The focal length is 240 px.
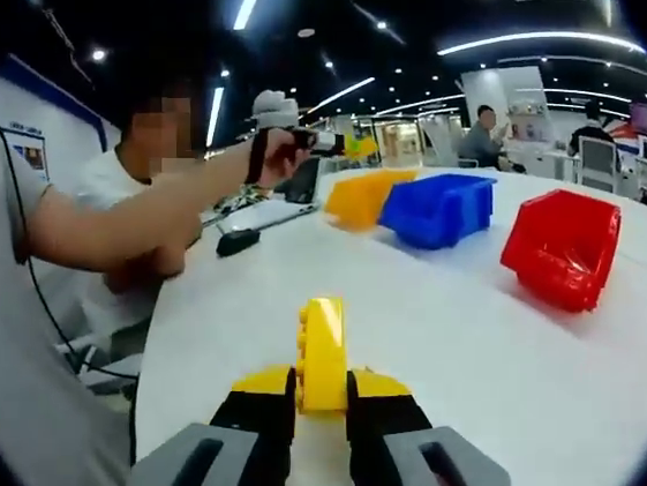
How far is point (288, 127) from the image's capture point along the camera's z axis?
13.78 inches

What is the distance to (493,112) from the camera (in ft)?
6.12

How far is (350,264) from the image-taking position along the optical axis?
0.32 metres

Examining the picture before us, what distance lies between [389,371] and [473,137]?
9.610 ft

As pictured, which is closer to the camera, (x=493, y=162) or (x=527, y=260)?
(x=527, y=260)

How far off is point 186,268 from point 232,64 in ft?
12.24

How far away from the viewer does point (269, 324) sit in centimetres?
22.8

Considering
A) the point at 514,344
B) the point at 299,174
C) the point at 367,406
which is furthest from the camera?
the point at 299,174

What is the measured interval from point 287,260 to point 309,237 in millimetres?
93

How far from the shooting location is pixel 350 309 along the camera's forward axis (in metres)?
0.23

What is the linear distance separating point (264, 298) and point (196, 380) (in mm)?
132

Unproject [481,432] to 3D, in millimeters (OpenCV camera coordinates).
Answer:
(91, 105, 83)

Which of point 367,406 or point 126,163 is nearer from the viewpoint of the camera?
point 367,406

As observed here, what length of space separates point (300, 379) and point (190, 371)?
0.15m

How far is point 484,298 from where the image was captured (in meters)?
0.19

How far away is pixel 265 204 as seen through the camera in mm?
858

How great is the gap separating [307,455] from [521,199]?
0.62 m

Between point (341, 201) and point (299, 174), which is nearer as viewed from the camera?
point (341, 201)

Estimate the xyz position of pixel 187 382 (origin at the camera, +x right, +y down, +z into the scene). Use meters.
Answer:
(-0.119, 0.121, 0.163)

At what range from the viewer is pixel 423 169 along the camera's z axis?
1086mm

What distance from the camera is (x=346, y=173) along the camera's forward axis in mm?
1474

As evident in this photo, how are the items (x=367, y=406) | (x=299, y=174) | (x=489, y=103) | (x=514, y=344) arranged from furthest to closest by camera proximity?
(x=489, y=103) → (x=299, y=174) → (x=514, y=344) → (x=367, y=406)

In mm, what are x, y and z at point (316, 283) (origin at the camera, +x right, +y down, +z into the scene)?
(-8, 48, 289)
